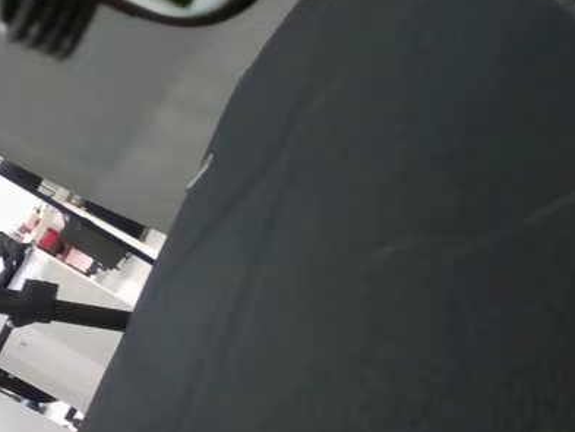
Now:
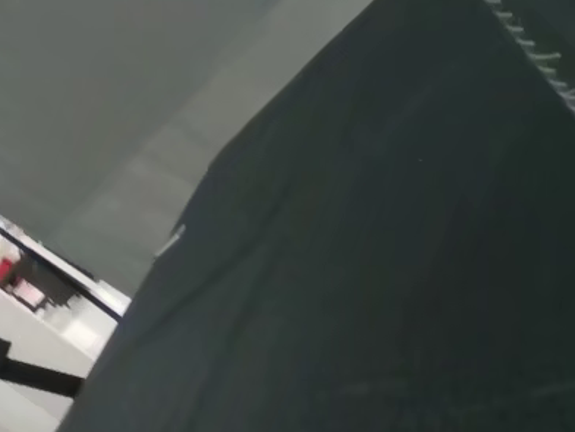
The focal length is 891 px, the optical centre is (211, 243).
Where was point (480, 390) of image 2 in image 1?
[485, 221]
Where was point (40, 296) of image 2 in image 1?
[89, 262]
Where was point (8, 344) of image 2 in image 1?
[55, 287]
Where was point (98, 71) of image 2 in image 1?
[115, 21]
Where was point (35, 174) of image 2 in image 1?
[67, 134]
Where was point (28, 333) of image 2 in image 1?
[80, 292]
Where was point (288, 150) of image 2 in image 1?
[303, 60]
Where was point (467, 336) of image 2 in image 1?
[472, 179]
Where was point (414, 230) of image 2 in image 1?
[422, 101]
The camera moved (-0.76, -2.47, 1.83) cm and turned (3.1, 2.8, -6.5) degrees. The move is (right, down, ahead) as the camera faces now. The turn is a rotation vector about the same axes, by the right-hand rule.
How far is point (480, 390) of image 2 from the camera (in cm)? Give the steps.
In image 1: (485, 221)
Lens distortion: small
Corrected for the turn = (485, 221) rotated by (-3.1, -2.8, 6.5) degrees = (436, 297)
Shift in y = 297 - 390 = -93 px
Pixels from centre = 297 - 243 = 54 px
Depth = (focal length * move down - pixels from centre * move ahead) / shift = (891 * (-2.47) - 54 * 1.83) / (-93) = (-2200.77 - 98.82) / (-93) = -2299.59 / (-93) = 24.7 cm
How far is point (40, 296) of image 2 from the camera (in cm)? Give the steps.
In image 1: (89, 262)
Lens distortion: small
Corrected for the turn = (89, 262) rotated by (-3.1, -2.8, 6.5) degrees = (40, 294)
Shift in y = 294 - 296 = -2 px, too small to triangulate
Estimated depth: about 559.9 cm
